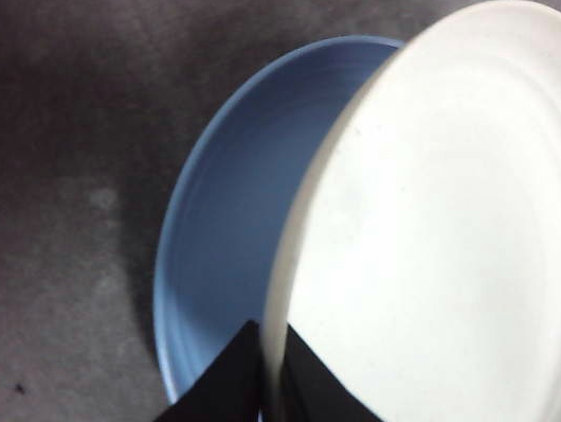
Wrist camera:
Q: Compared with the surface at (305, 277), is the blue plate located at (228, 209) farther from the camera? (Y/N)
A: Y
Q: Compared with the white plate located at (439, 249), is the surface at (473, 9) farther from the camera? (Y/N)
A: N
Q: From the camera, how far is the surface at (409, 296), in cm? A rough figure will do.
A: Maybe 17 cm.
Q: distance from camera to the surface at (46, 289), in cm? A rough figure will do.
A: Approximately 16 cm.
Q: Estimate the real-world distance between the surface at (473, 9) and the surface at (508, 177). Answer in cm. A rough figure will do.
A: ~7 cm
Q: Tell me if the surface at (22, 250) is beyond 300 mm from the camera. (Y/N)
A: N
